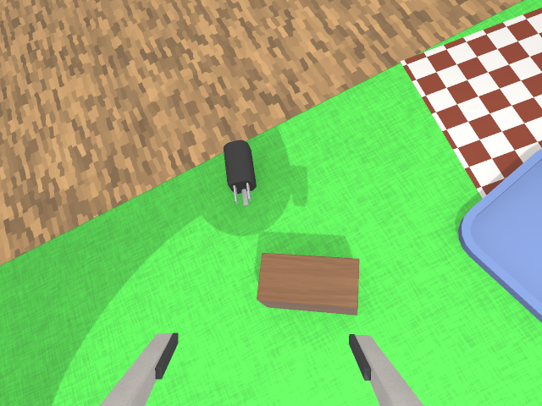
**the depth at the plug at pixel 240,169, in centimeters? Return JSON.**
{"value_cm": 38.0}

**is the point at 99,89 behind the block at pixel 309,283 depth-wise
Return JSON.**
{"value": true}

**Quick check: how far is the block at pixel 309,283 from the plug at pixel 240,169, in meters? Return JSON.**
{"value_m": 0.130}

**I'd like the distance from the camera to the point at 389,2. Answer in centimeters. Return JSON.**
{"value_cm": 146.7}

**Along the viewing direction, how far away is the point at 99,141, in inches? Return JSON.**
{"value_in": 57.8}

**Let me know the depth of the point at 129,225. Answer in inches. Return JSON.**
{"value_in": 16.3}

